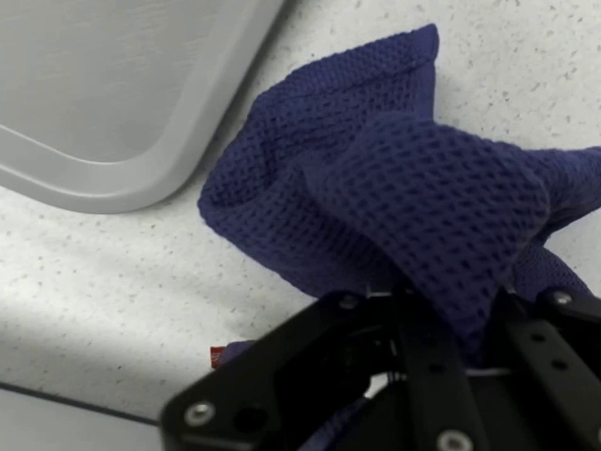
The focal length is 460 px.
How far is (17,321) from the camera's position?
296mm

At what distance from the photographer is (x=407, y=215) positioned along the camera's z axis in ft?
0.39

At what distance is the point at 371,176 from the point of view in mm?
122

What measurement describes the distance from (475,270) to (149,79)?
0.16 metres

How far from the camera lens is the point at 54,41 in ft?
0.65

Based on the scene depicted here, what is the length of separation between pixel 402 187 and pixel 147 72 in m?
0.14

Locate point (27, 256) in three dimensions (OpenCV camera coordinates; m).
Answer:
(-0.150, 0.017, 0.268)

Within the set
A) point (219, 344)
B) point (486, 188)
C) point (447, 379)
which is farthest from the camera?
point (219, 344)

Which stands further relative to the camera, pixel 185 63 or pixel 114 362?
pixel 114 362

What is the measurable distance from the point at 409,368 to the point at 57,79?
7.76 inches

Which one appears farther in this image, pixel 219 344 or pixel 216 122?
pixel 219 344

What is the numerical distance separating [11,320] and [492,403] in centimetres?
29.9

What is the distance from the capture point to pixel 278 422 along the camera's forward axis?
3.27 inches

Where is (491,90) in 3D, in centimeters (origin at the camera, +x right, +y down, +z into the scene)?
(9.1, -6.4, 20.9)

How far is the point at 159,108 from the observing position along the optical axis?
21.5 centimetres

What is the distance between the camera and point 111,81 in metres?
0.21

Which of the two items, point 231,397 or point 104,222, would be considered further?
point 104,222

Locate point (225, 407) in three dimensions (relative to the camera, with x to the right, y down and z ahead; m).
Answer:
(-0.014, 0.034, 0.087)

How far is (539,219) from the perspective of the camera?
115 mm

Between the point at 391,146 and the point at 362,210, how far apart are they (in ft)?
0.06

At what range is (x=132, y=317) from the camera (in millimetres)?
294

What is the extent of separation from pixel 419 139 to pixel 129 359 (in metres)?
0.27

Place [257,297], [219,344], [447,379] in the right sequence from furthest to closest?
[219,344] → [257,297] → [447,379]
